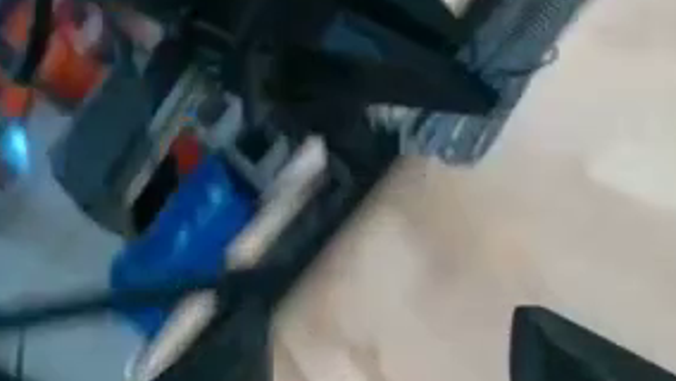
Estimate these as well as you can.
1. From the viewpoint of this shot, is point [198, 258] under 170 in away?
yes
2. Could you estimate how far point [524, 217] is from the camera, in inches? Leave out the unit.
20.6
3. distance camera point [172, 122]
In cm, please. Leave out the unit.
22.4
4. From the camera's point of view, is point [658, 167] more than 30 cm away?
yes
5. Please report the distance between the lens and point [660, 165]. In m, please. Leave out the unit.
0.464
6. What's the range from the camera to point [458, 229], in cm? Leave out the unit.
57.1
